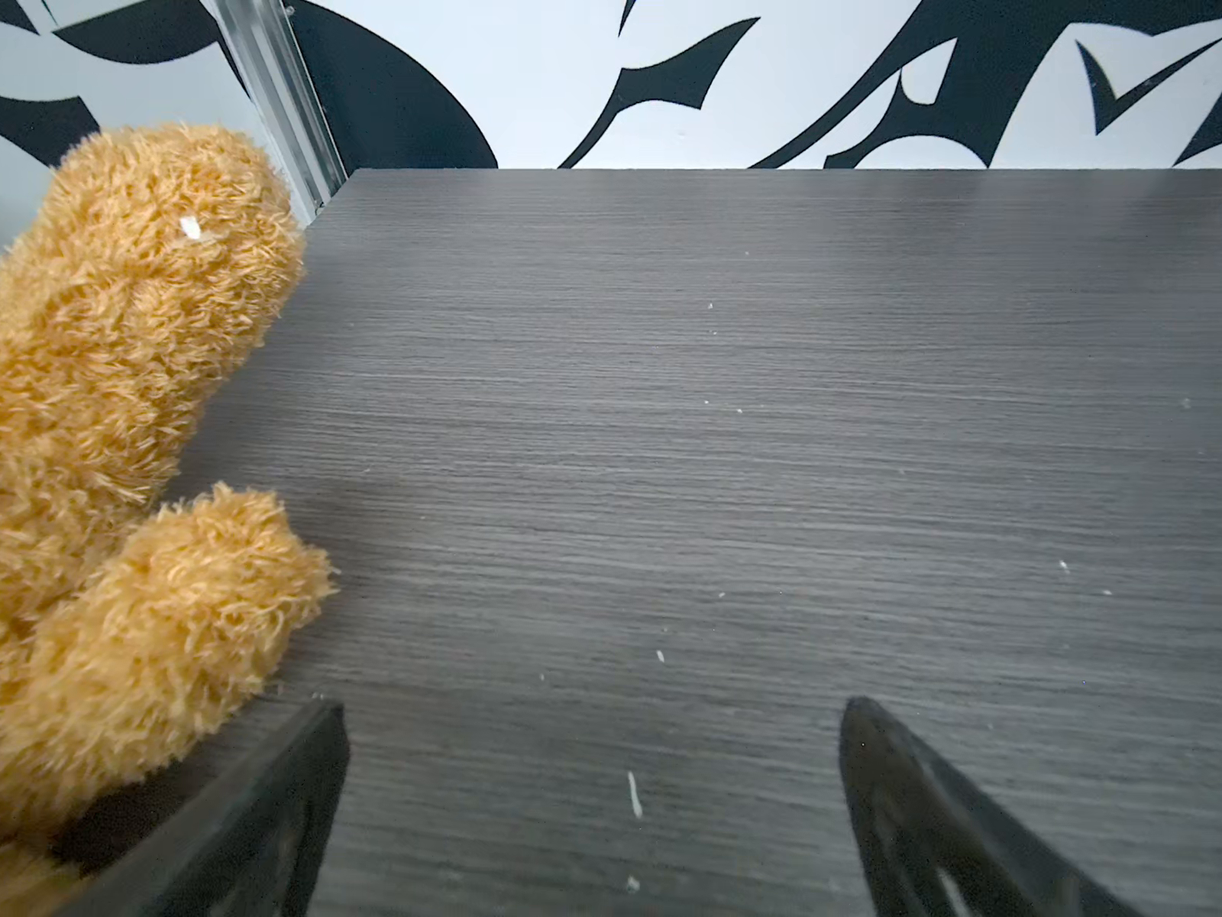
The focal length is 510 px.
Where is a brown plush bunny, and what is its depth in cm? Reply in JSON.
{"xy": [59, 632], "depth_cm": 11.6}
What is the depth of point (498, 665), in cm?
15.8
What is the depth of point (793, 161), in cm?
39.2
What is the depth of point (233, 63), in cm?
37.1
